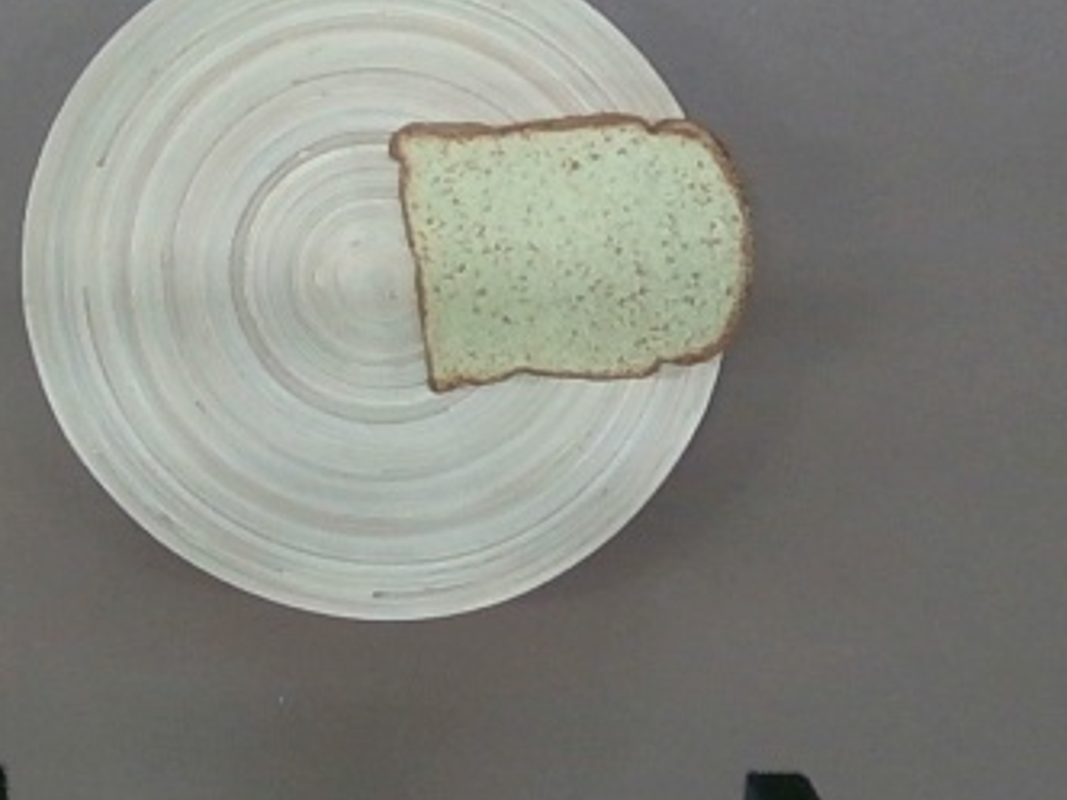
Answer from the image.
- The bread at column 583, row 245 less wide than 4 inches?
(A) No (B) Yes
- A
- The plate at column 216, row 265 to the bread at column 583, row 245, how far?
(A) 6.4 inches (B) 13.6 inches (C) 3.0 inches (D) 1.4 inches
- A
